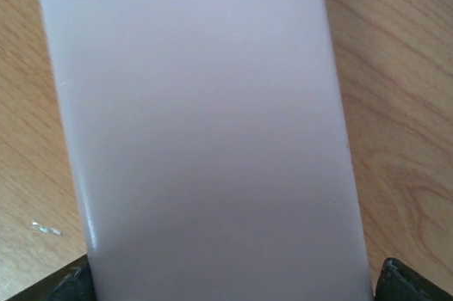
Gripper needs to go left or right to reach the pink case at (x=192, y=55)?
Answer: left
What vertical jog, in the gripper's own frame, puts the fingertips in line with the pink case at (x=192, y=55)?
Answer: up by 5.6 cm
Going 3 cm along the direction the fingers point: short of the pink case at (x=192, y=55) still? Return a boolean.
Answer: false
